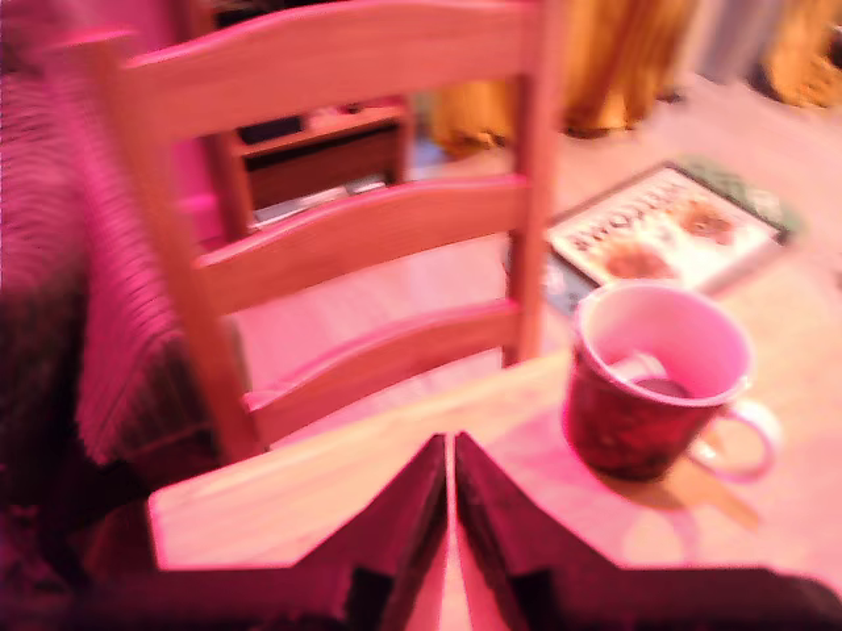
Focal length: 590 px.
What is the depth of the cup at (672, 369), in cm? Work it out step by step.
Real span ≈ 9.2 cm
Edge pixels: (672, 284), (672, 463)
Apparent span = 463 - 284 = 179 px
Depth = focal length · real span / apparent span = 590 · 9.2 / 179 = 30.3 cm
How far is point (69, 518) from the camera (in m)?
0.66
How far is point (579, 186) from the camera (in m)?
1.83
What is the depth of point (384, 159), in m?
1.34
